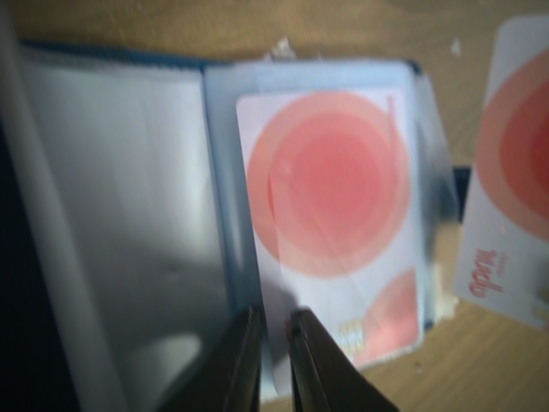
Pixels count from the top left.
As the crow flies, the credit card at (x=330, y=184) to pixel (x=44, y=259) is 7 centimetres.
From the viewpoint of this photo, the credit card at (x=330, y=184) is 9 centimetres away.
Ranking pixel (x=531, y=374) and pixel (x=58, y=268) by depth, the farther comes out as pixel (x=531, y=374).
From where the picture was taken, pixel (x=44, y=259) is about 8 centimetres away.
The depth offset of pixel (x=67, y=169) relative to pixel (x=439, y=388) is -7 centimetres.
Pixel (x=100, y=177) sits 8 centimetres from the camera.
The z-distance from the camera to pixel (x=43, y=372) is 8 centimetres.
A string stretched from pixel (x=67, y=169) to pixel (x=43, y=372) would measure 5 centimetres.
